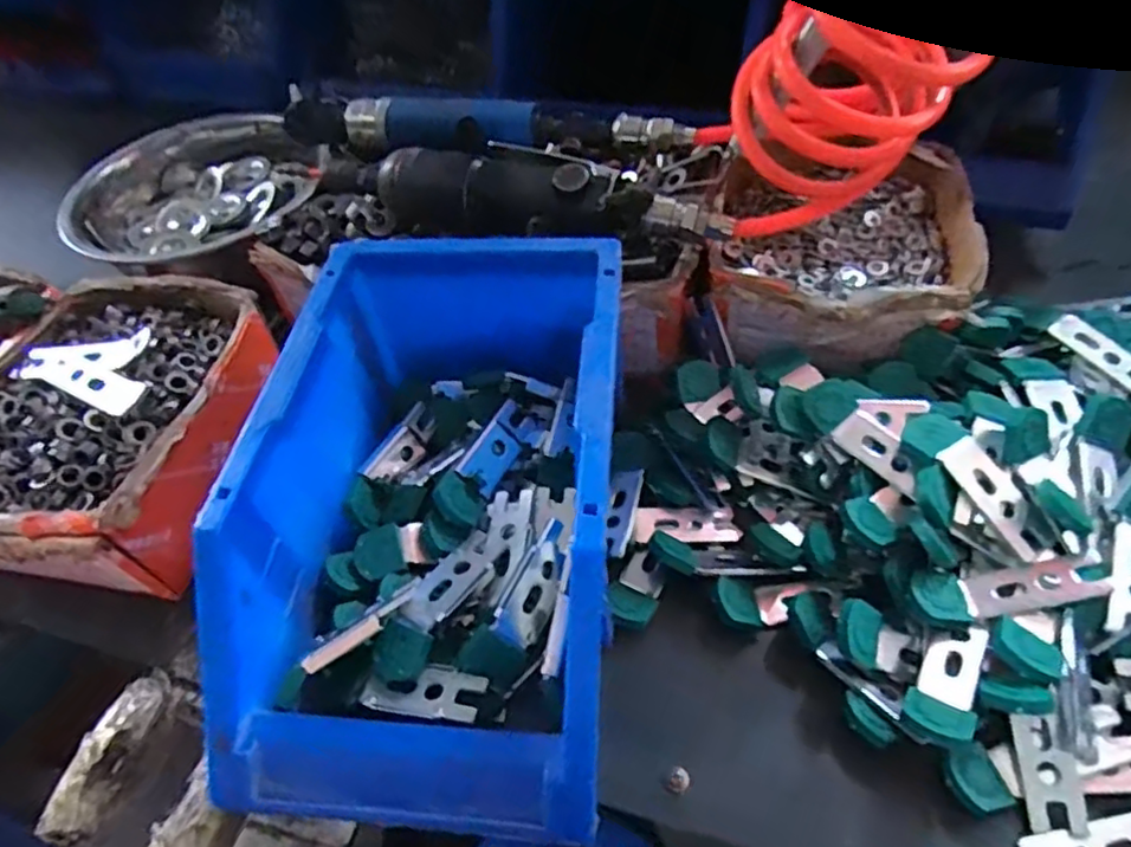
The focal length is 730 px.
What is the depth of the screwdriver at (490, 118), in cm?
46.8
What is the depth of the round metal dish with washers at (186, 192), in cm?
52.9
